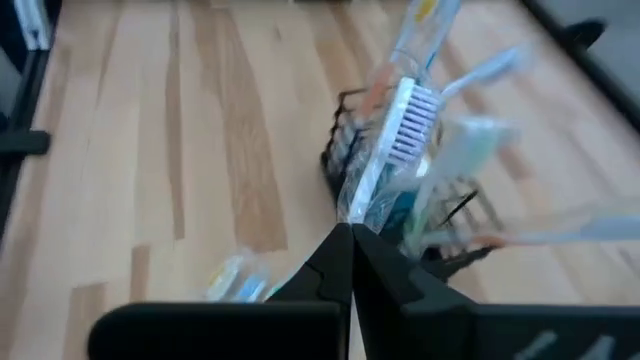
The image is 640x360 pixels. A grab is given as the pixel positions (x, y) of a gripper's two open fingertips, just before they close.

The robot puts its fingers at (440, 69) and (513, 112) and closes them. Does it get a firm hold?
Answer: Yes

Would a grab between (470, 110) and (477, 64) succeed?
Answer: Yes

